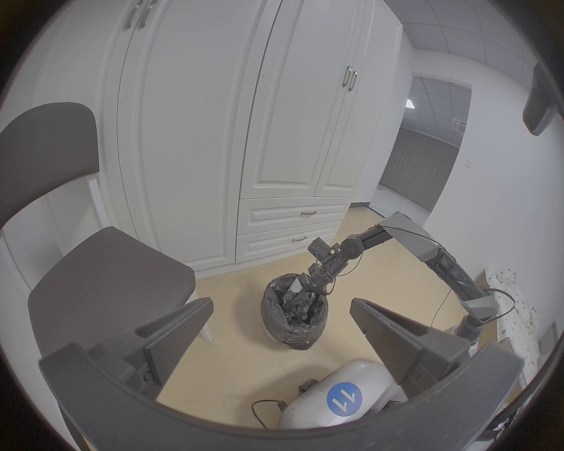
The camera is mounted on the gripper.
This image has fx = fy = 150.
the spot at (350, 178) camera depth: 867 mm.
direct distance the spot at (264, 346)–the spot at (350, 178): 989 mm.
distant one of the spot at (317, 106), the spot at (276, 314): The spot at (317, 106).
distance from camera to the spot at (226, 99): 353 mm.
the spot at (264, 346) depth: 525 mm.
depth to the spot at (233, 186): 536 mm.
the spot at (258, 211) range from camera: 665 mm.
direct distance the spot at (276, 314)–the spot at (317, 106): 769 mm.
